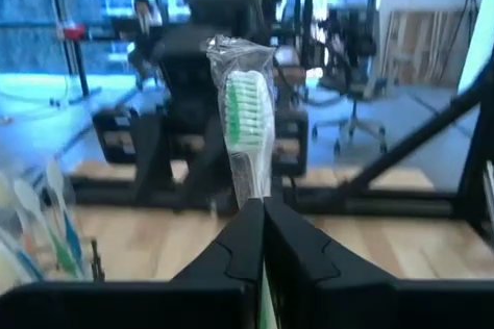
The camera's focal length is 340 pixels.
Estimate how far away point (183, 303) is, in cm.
3.5
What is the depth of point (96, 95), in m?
4.074
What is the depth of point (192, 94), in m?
0.279
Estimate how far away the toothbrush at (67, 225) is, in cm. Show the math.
Actual span ~ 11.7 cm
Edges: (50, 158), (79, 270)
Span in the image = sqrt((79 - 50)**2 + (270 - 158)**2) = 116 px
Distance from the camera = focal length * actual span / span in the image = 340 * 11.7 / 116 = 34.3 cm
